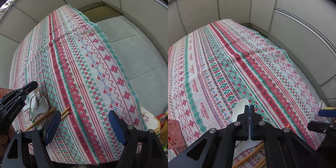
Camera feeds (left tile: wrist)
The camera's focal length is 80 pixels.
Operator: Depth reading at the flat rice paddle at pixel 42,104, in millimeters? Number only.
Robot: 206
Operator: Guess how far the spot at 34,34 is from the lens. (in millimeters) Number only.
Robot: 359
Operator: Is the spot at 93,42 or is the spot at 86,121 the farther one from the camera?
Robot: spot at 93,42
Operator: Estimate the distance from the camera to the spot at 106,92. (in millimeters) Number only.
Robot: 151
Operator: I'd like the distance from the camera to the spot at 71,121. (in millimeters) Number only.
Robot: 166
